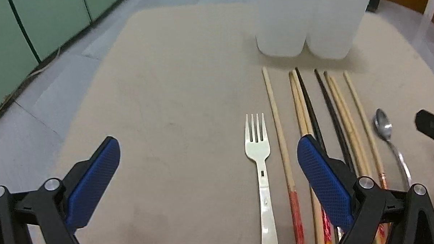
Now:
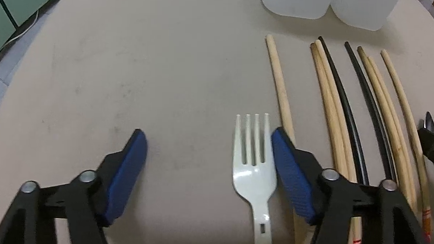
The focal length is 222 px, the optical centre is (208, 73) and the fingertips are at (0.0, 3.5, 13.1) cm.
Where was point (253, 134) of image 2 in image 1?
[256, 125]
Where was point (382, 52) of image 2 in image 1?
[344, 73]
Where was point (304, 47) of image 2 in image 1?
[285, 75]
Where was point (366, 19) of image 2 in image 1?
[331, 52]
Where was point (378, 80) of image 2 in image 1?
[337, 92]
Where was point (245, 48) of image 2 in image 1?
[248, 76]
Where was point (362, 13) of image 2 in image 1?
[328, 48]
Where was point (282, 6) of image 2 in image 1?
[270, 50]
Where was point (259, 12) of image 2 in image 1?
[256, 54]
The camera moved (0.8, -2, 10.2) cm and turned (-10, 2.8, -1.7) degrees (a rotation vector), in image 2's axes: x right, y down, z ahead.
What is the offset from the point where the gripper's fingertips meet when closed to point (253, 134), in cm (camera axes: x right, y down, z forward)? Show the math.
Same point in image 1: (256, 125)
Lens distortion: small
Corrected for the turn = (256, 125) rotated by (10, -2.8, 1.7) degrees = (243, 86)
Parallax in y = 86 - 134 = -48 px
Pixels from centre = 86 - 73 = 13 px
Depth = (focal length · move down - pixels from centre · move ahead) / parallax = (222 · (-2) - 13 · 10.2) / (-48) = (-444 - 132.6) / (-48) = -576.6 / (-48) = 12.0 cm
Right of the camera ≈ 2.6 cm
Down from the camera ≈ 3.4 cm
Offset = (right, down, depth) - fingertips = (2.6, 3.4, 12.0) - (0.0, 3.5, 13.1) = (2.6, -0.1, -1.1) cm
Between the fingers? maybe
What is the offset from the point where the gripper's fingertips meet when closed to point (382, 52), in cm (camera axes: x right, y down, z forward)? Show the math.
Same point in image 1: (344, 73)
Lens distortion: too large to triangulate
Depth by eye ≈ 15.7 cm
Right of the camera ≈ 16.1 cm
Down from the camera ≈ -2.0 cm
Offset = (right, down, depth) - fingertips = (16.1, -2.0, 15.7) - (0.0, 3.5, 13.1) = (16.1, -5.5, 2.6) cm
Between the fingers? no
